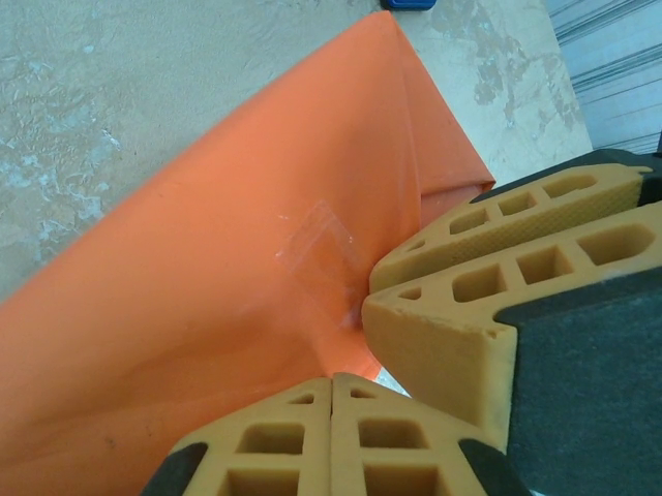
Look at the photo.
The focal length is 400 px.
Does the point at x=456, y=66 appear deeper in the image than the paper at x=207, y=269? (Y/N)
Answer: Y
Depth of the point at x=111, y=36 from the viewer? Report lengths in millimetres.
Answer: Approximately 212 millimetres
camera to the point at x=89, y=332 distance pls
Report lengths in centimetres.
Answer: Approximately 6.8 centimetres
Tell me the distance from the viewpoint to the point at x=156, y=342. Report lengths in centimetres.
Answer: Approximately 7.4 centimetres
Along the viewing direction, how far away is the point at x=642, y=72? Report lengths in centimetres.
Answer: Approximately 54.0 centimetres
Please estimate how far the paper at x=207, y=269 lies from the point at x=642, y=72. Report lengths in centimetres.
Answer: Approximately 68.7 centimetres
